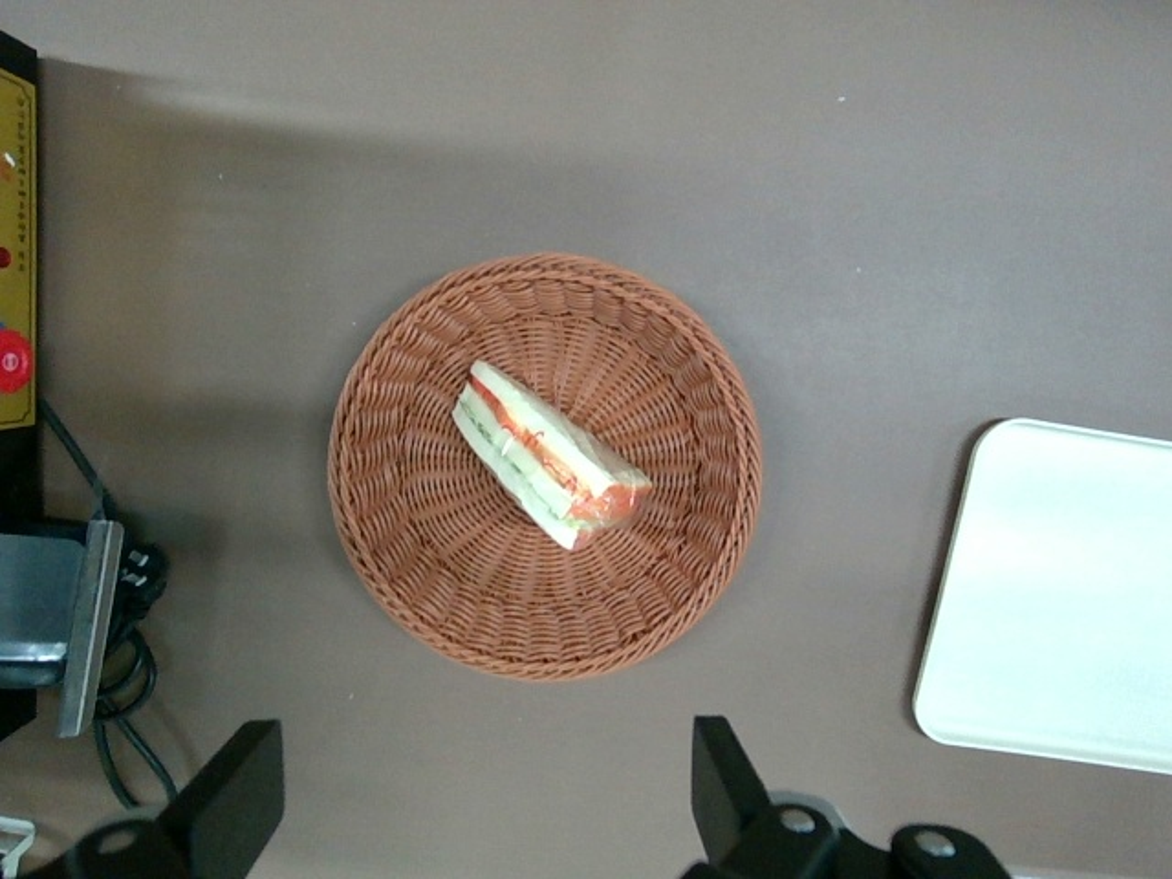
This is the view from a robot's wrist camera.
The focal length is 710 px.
[request] Which is wider in real life, the basket at column 394, row 550 or the sandwich?
[reply] The basket
[request] What should the robot do to move the basket at column 394, row 550 to where the tray at column 1063, row 605 is? Give the distances along the camera's left/right, up/down and forward/back. Measure in cm.
[reply] 51.5cm right, then 5.1cm down, then 4.6cm forward
[request] With the sandwich as reference, answer right or left: where is the tray at column 1063, row 605 in the image?
[reply] Right
[request] Relative to the photo, should the sandwich be pushed down or up so it arrives at the tray at column 1063, row 605?
[reply] Down
